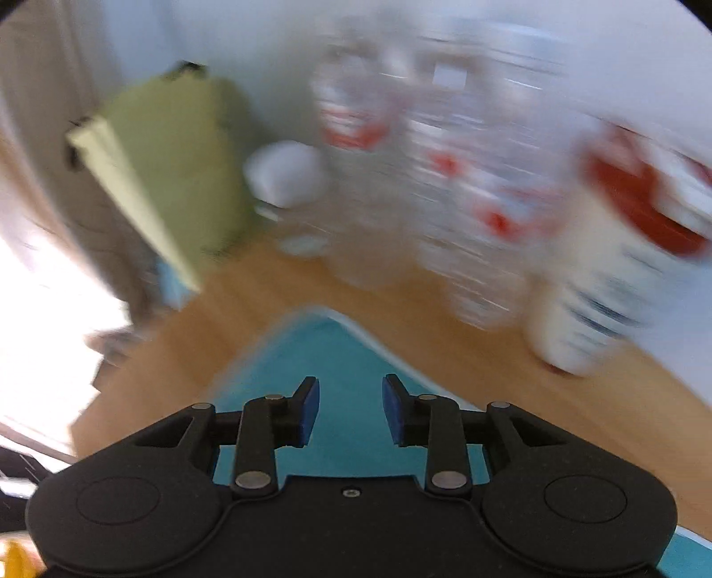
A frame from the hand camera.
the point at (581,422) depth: 204 millimetres
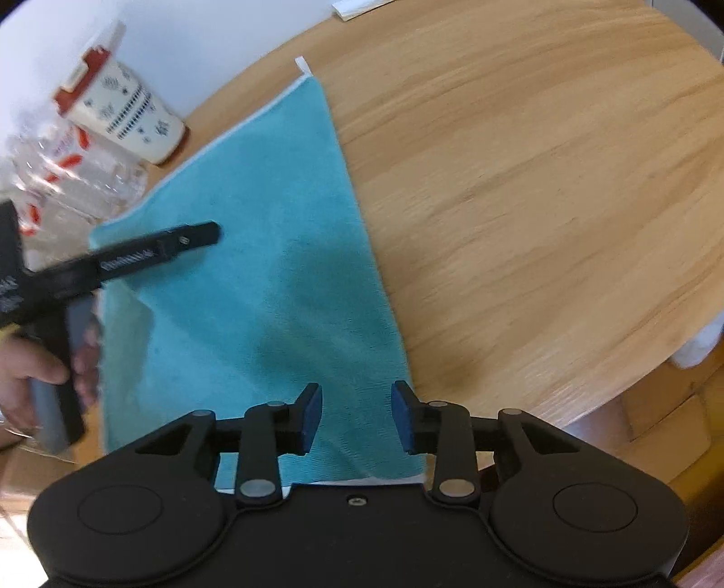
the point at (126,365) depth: 270 millimetres
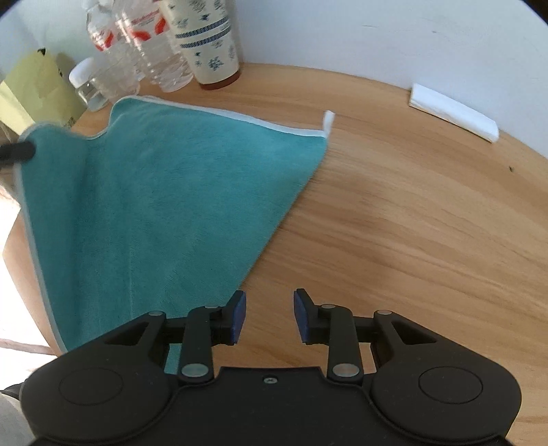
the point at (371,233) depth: 203 millimetres
